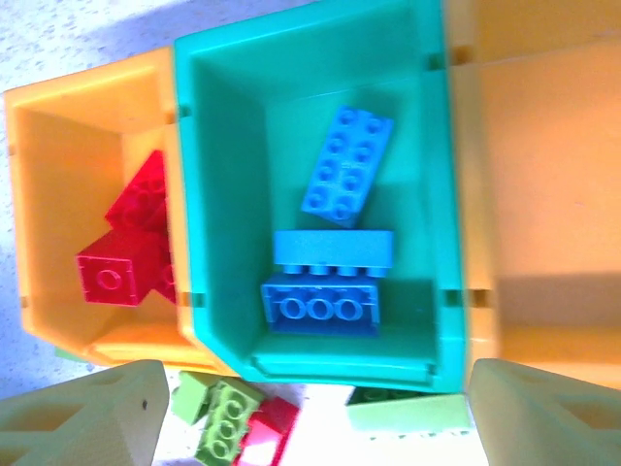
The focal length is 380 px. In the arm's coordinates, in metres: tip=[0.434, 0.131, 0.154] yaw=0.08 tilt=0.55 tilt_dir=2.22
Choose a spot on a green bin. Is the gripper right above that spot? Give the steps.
Green bin: at (223, 146)
Going straight down, the gripper lands at: (390, 295)
Offset right in the image ≈ -0.077 m
Offset up in the image ≈ 0.082 m
Image right, in the arm's axes = (cos(yaw), sin(yaw)) = (cos(0.08), sin(0.08)) = (0.997, 0.080)
Image up, in the arm's axes = (-sin(yaw), cos(yaw)) = (-0.080, 0.997)
Move = offset right × image right + offset up × image up = -0.077 × (0.997, 0.080) + 0.082 × (-0.080, 0.997) = (-0.083, 0.076) m
Goal = tip + move = (0.434, 0.131) + (-0.083, 0.076) = (0.351, 0.207) m
Length of the move = √((-0.083)² + 0.076²) = 0.113 m
Lined up (within 0.02 m)? 0.113 ≥ 0.02, so no
